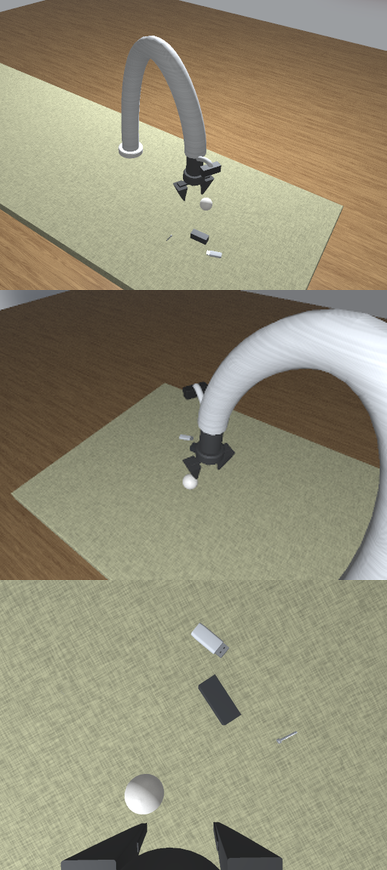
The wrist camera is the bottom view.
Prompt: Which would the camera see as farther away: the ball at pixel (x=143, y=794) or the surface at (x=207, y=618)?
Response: the surface at (x=207, y=618)

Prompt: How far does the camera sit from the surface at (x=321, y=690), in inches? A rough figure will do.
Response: approx. 9 in

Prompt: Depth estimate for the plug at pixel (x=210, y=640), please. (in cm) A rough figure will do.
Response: approx. 21 cm

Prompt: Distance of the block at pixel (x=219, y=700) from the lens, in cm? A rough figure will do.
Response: approx. 20 cm

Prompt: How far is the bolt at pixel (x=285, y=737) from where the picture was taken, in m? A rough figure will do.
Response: approx. 0.22 m

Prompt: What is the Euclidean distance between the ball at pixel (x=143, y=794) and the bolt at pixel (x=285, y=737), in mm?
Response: approx. 162 mm

